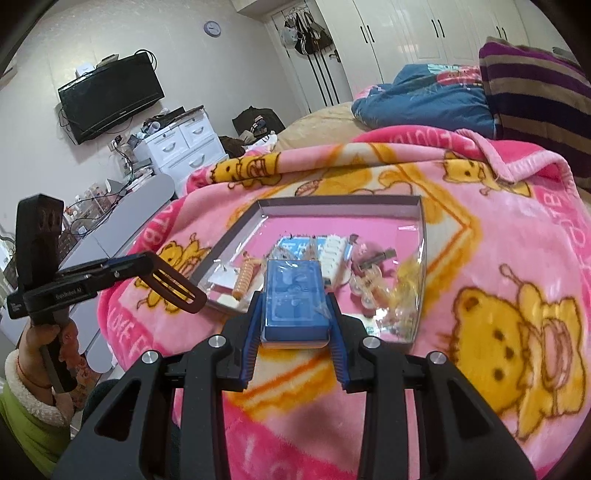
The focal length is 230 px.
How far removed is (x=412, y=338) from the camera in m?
0.156

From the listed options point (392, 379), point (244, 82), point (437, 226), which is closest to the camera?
point (392, 379)

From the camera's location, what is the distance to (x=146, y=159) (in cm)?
115.5

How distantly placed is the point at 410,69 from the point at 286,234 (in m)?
0.669

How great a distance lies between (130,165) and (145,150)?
134 mm

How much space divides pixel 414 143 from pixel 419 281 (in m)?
0.384

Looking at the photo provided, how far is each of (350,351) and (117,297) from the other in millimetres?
556

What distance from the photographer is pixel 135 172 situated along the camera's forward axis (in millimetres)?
1100

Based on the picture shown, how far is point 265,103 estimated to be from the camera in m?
2.399

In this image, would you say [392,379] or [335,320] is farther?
[335,320]

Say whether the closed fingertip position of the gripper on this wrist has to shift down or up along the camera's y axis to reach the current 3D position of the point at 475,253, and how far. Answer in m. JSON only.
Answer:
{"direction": "up", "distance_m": 0.023}

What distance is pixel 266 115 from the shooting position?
6.672 feet

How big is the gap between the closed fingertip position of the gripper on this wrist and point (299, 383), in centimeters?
12.1

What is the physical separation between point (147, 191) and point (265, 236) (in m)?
1.095

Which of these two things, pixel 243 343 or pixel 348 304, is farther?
pixel 348 304

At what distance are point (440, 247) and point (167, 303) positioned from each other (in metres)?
0.438

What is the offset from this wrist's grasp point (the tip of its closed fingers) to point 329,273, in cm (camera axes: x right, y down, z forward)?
(3.6, -0.4, 11.1)

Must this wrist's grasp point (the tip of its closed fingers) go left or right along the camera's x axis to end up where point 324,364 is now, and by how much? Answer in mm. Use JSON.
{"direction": "right", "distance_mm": 29}

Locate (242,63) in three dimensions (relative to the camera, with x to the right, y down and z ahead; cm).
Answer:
(-59.9, -210.1, 197.1)

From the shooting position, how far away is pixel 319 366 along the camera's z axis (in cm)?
20.2

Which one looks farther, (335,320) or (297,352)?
(297,352)

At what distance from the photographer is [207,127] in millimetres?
1438

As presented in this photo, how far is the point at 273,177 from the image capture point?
0.578m

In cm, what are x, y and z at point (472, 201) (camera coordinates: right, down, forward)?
(29.2, -7.0, 28.3)

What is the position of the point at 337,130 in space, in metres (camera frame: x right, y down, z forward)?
(0.182, -0.476, 0.855)

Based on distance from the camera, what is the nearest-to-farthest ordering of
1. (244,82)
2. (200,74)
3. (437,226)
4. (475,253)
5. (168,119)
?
(475,253) → (437,226) → (168,119) → (200,74) → (244,82)

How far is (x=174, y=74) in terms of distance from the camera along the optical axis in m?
1.344
